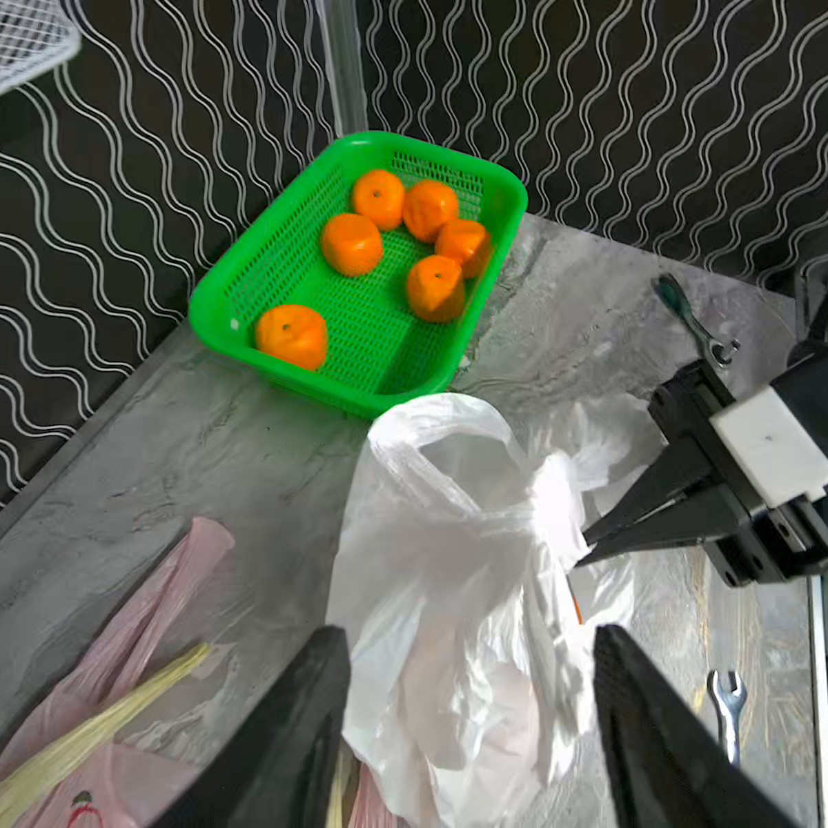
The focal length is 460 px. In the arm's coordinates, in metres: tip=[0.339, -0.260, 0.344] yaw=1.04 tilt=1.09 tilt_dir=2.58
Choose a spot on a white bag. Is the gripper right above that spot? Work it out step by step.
White bag: at (468, 691)
Spot straight below the gripper: (459, 704)
Gap right in the picture ≈ 0.003 m
Gap up in the picture ≈ 0.004 m
Picture right, in the arm's axes = (cos(yaw), sin(yaw)) = (cos(1.04), sin(1.04)) = (0.506, 0.862)
Picture up, in the arm's axes = (-sin(yaw), cos(yaw)) = (-0.862, 0.506)
Move = gap right × picture right + gap up × picture up = 0.003 × (0.506, 0.862) + 0.004 × (-0.862, 0.506) = (-0.002, 0.005) m
Target = tip + move = (0.339, -0.260) + (-0.002, 0.005) = (0.337, -0.255) m
Length of the move = √((-0.002)² + 0.005²) = 0.005 m
Lined up (within 0.02 m)? 0.005 < 0.02, so yes
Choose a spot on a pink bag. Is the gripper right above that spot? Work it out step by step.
Pink bag: at (128, 783)
Spot straight below the gripper: (459, 704)
Gap right in the picture ≈ -0.231 m
Gap up in the picture ≈ -0.033 m
Picture right, in the arm's axes = (cos(yaw), sin(yaw)) = (cos(1.04), sin(1.04)) = (0.506, 0.862)
Picture up, in the arm's axes = (-sin(yaw), cos(yaw)) = (-0.862, 0.506)
Move = gap right × picture right + gap up × picture up = -0.231 × (0.506, 0.862) + (-0.033) × (-0.862, 0.506) = (-0.088, -0.216) m
Target = tip + move = (0.339, -0.260) + (-0.088, -0.216) = (0.251, -0.476) m
Length of the move = √((-0.088)² + (-0.216)²) = 0.233 m
Lined up (within 0.02 m)? 0.233 ≥ 0.02, so no
